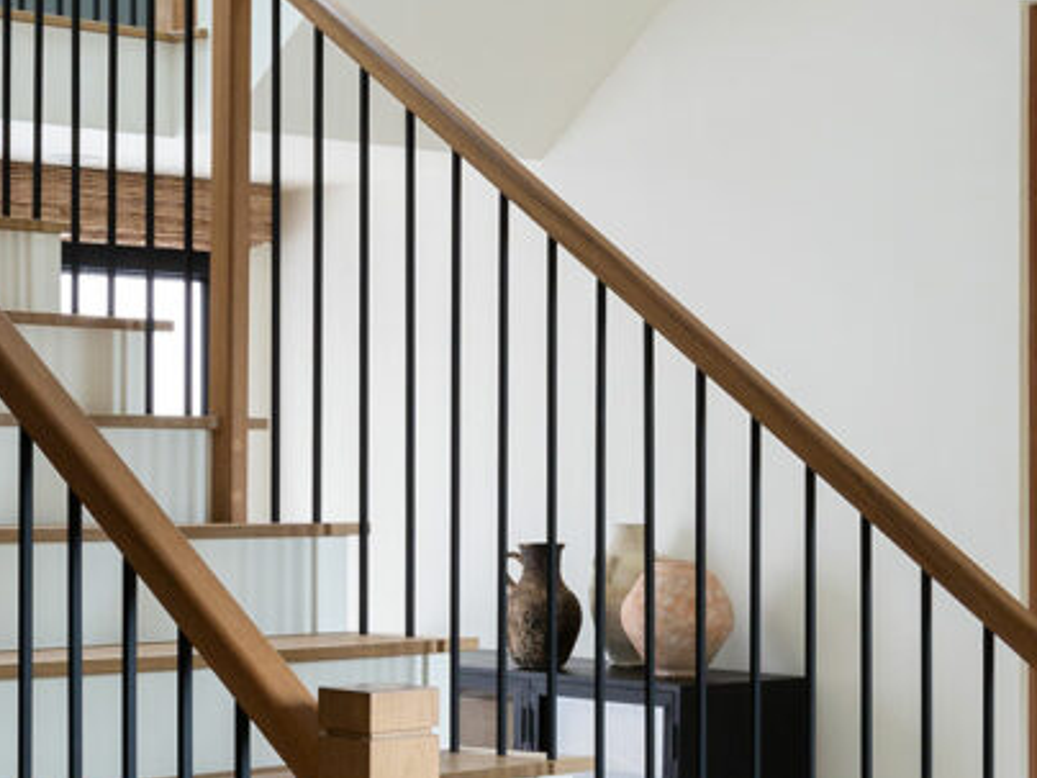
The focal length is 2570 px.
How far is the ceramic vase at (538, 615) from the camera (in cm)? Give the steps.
Endpoints: (543, 541), (543, 674)
Actual span ~ 28.4 cm
Span in pixels = 674 - 541 = 133 px
Depth = focal length * actual span / span in pixels = 2570 * 28.4 / 133 = 548.8 cm
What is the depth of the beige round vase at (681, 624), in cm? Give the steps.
Endpoints: (677, 558), (677, 676)
Actual span ~ 25.1 cm
Span in pixels = 676 - 558 = 118 px
Depth = focal length * actual span / span in pixels = 2570 * 25.1 / 118 = 546.7 cm
